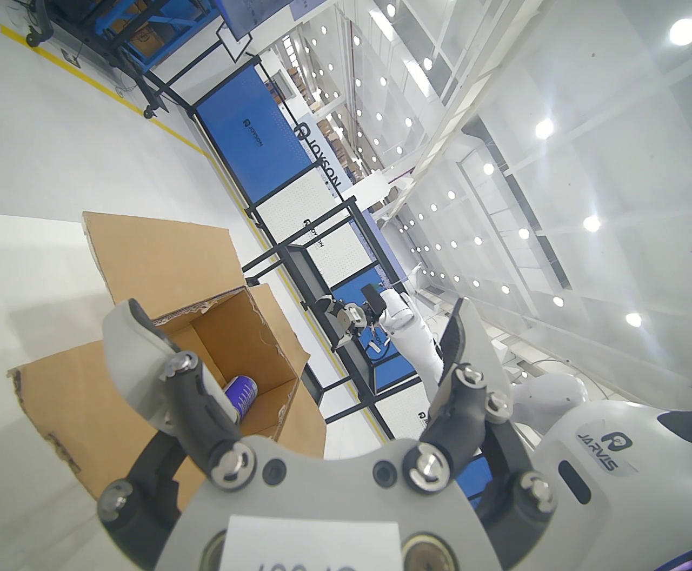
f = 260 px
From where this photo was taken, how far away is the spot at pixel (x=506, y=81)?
About 391.8cm.

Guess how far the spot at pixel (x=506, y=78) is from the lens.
Estimated at 389.7cm.

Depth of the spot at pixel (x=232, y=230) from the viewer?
It's roughly 254.0cm from the lens.

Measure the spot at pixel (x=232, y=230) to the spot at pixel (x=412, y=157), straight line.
Somewhere around 453.0cm.

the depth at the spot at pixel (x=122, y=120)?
The depth is 178.4cm.

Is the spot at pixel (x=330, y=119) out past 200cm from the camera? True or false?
true

